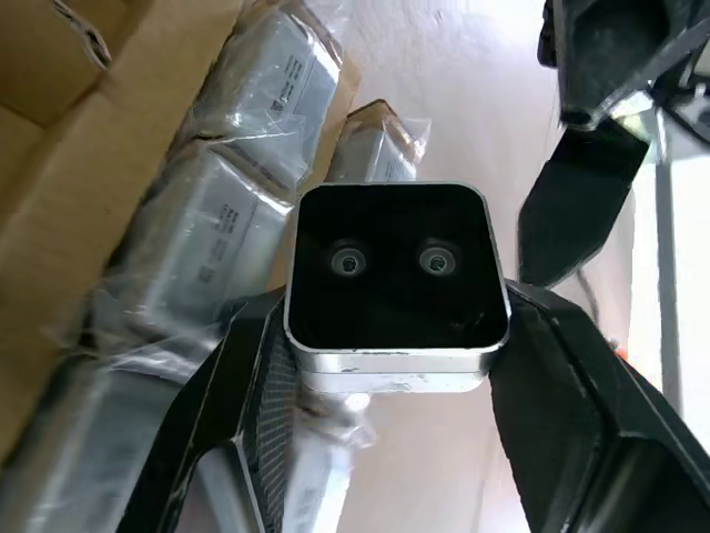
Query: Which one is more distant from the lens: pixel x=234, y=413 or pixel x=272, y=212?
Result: It's pixel x=272, y=212.
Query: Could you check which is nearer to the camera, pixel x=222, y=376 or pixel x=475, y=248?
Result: Pixel x=222, y=376 sits closer.
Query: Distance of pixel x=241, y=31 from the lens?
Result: About 12.0 centimetres from the camera.
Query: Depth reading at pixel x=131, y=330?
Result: Close to 8.4 centimetres.
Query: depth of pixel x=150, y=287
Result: About 8.7 centimetres from the camera.
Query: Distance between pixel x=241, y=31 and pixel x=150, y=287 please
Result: 7.7 centimetres
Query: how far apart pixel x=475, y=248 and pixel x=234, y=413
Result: About 5.8 centimetres, straight-line.
